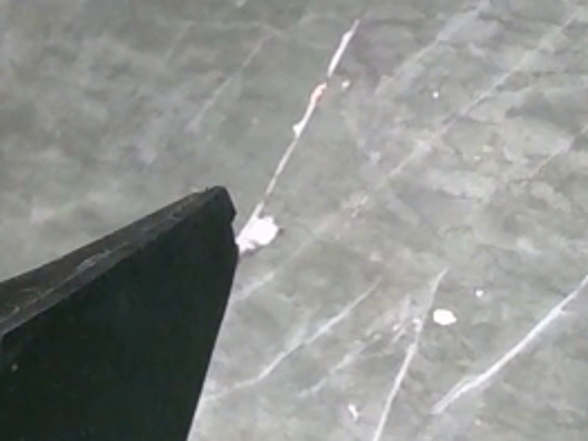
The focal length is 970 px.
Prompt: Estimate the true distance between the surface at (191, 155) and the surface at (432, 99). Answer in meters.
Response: 0.100 meters

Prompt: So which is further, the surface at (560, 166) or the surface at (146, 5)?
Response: the surface at (146, 5)

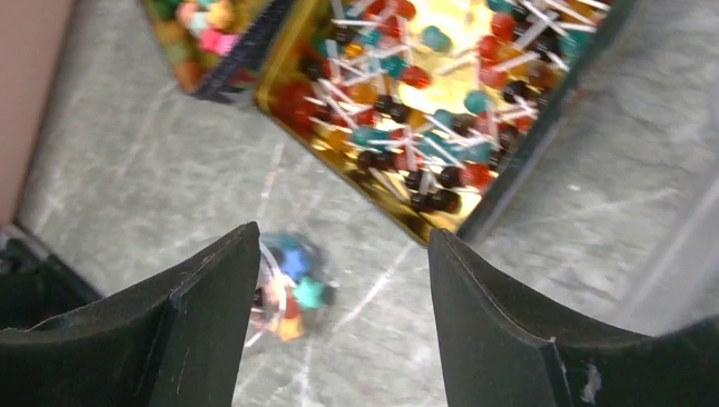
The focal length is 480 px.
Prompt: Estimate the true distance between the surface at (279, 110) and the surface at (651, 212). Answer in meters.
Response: 0.234 meters

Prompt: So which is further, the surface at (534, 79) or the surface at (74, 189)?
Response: the surface at (74, 189)

